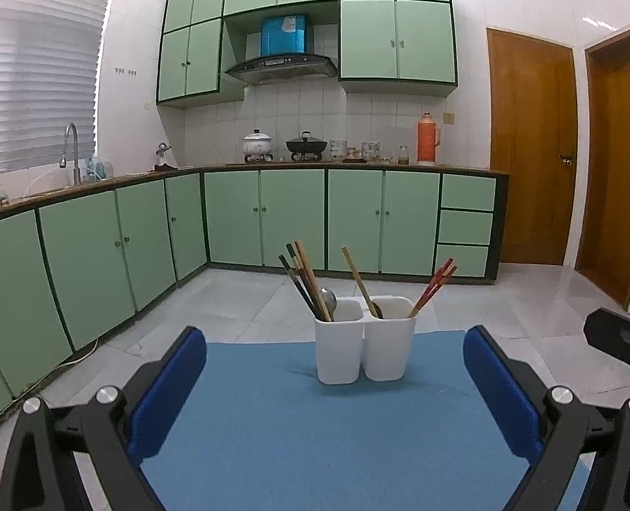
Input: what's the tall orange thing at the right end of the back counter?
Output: It's an orange thermos flask with a handle.
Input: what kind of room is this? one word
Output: Kitchen
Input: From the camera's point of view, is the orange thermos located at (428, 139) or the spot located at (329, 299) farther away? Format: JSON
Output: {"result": "orange thermos"}
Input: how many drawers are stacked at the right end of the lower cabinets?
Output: There are three drawers stacked there.
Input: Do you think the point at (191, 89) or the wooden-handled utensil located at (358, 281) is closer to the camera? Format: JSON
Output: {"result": "wooden-handled utensil located at (358, 281)"}
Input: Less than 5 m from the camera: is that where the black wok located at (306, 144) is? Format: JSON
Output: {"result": true}
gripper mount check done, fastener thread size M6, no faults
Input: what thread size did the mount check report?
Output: The mount check reported M6.
